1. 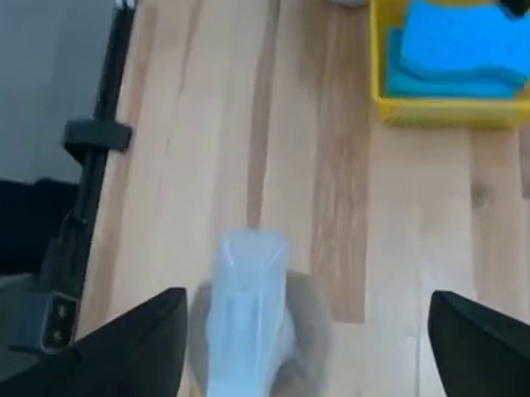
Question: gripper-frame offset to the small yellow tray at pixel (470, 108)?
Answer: 15.0 cm right, 1.1 cm up and 29.2 cm forward, relative to the hand.

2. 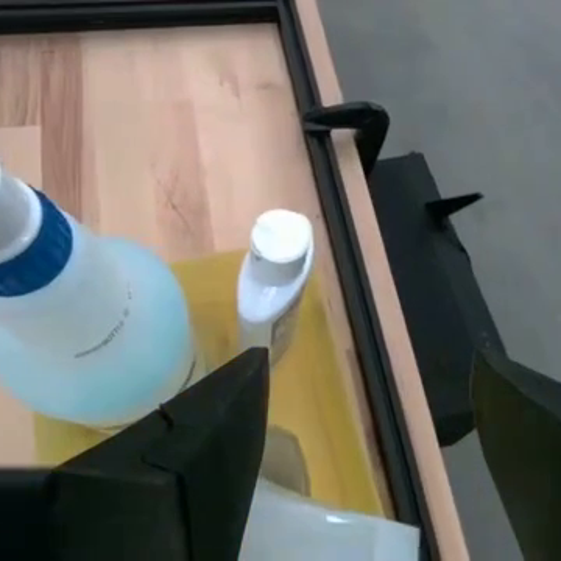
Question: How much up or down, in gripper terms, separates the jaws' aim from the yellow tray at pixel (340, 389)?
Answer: Around 15.5 cm down, I think.

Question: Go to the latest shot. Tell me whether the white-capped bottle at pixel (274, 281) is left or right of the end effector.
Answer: From what I can see, left.

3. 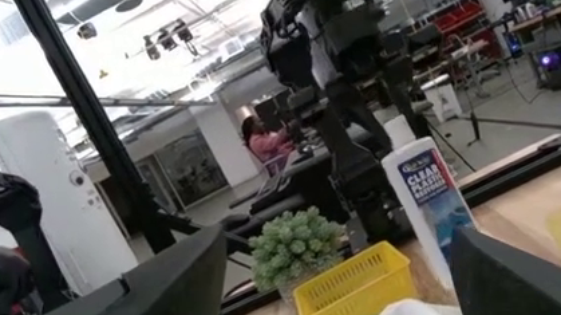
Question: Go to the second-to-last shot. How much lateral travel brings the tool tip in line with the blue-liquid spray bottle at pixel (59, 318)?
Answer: Approximately 10.0 cm left.

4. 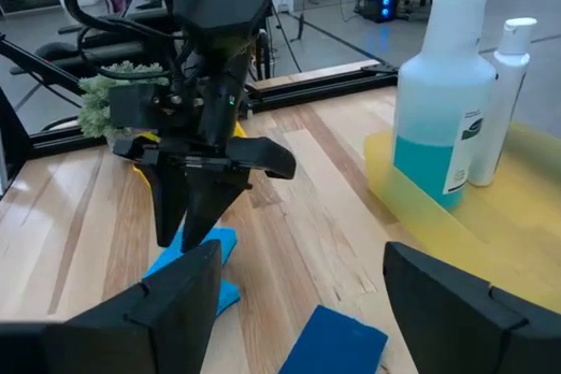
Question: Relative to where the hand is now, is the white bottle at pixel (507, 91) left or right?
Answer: Right, I think.

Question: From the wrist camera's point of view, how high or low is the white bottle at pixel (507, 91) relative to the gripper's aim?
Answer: Jog 2.9 cm up.

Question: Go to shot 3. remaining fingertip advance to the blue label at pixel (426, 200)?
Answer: About 30.5 cm, forward only.

